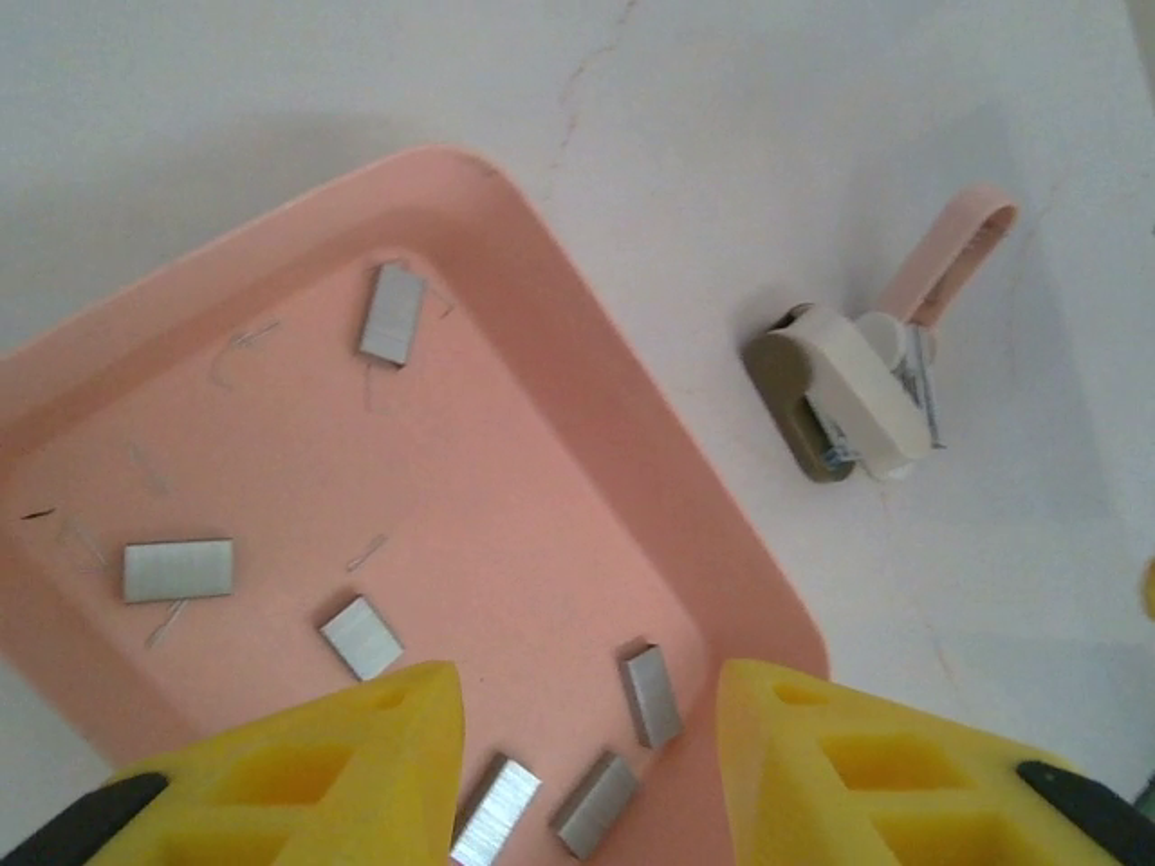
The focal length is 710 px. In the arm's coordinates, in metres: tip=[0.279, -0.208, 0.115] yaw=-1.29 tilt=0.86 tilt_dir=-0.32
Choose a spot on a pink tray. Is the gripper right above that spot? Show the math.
Pink tray: pixel (634, 433)
Spot straight below the gripper: (380, 653)
Gap right in the picture ≈ 0.059 m
Gap up in the picture ≈ 0.056 m
Picture right, in the arm's axes = (cos(yaw), sin(yaw)) = (cos(-1.29), sin(-1.29)) = (0.277, -0.961)
Picture up, in the arm's axes = (-sin(yaw), cos(yaw)) = (0.961, 0.277)
Move = gap right × picture right + gap up × picture up = 0.059 × (0.277, -0.961) + 0.056 × (0.961, 0.277) = (0.070, -0.041) m
Goal = tip + move = (0.279, -0.208) + (0.070, -0.041) = (0.349, -0.249) m
Distance to move = √(0.070² + (-0.041)²) = 0.081 m
Lined up (within 0.02 m)? 0.081 ≥ 0.02, so no
